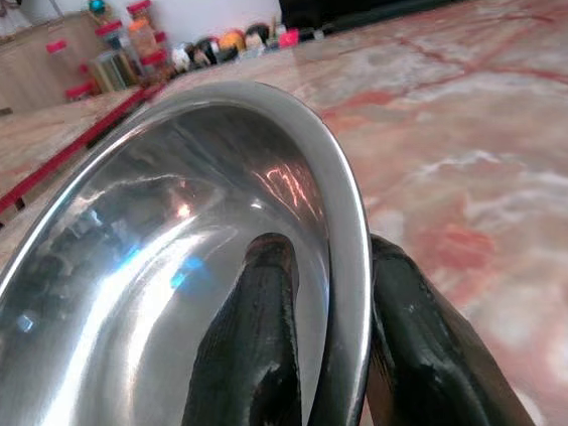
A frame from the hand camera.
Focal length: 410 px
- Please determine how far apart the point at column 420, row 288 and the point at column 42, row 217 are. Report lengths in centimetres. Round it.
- 16 cm
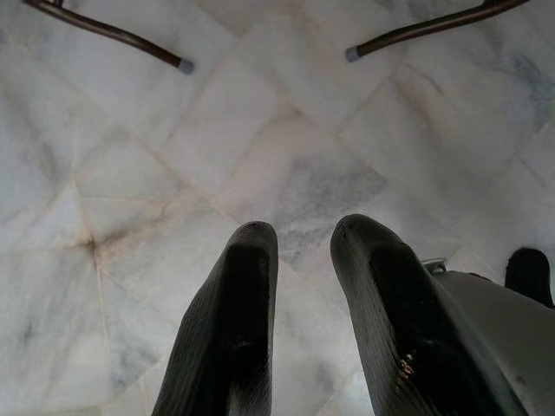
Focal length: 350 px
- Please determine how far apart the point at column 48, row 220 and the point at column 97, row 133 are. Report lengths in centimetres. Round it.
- 21 cm
